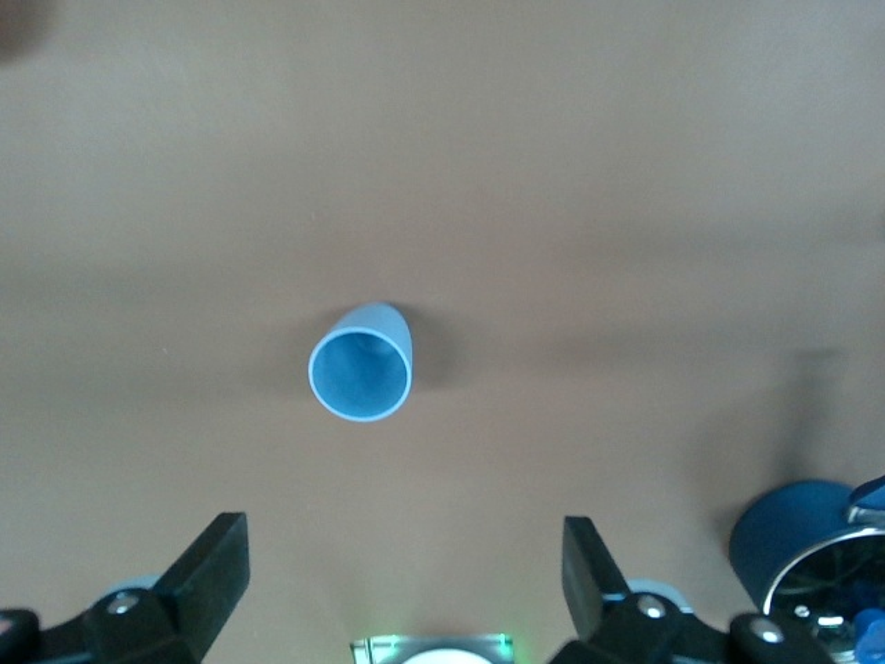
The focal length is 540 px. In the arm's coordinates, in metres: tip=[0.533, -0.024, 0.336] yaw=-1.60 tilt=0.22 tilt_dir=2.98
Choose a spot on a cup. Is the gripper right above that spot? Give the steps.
Cup: at (361, 363)
Spot straight below the gripper: (440, 276)
Error right in the picture ~ -0.074 m
Error up in the picture ~ -0.078 m
Picture right, in the arm's axes = (cos(yaw), sin(yaw)) = (cos(-1.60), sin(-1.60)) = (-0.029, -1.000)
Picture up, in the arm's axes = (-sin(yaw), cos(yaw)) = (1.000, -0.029)
Move = error right * picture right + error up * picture up = -0.074 * (-0.029, -1.000) + (-0.078) * (1.000, -0.029) = (-0.076, 0.076) m
Target = tip + move = (0.533, -0.024) + (-0.076, 0.076) = (0.457, 0.052) m
Length of the move = sqrt((-0.076)**2 + 0.076**2) = 0.107 m
Lined up (within 0.02 m)? 0.107 >= 0.02, so no
